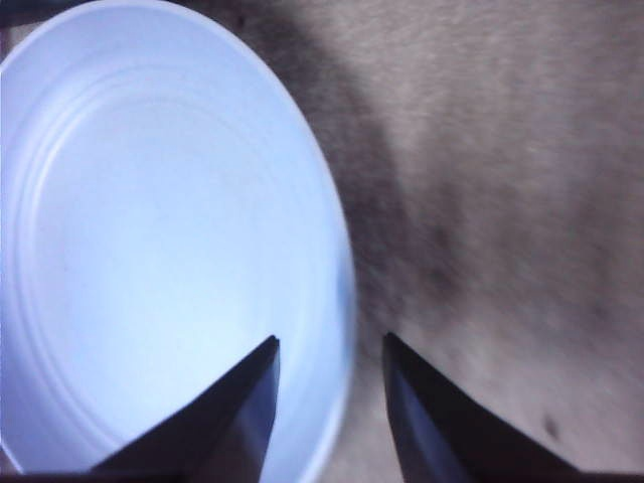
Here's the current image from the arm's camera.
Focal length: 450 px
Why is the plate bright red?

The plate isn't red; it looks pale bluish-white.

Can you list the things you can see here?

I can see a pale plate, two dark gripper fingers and a blurry brownish-grey surface.

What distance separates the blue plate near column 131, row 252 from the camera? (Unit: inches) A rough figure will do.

7 inches.

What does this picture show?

It shows a close-up, slightly blurry view of a pale bluish round plate on a mottled brownish-grey surface, with the dark fingers of a gripper reaching in from the bottom.

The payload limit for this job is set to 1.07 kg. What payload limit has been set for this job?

The payload limit is set to 1.07 kg.

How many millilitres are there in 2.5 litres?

There are 2,500 millilitres in 2.5 litres.

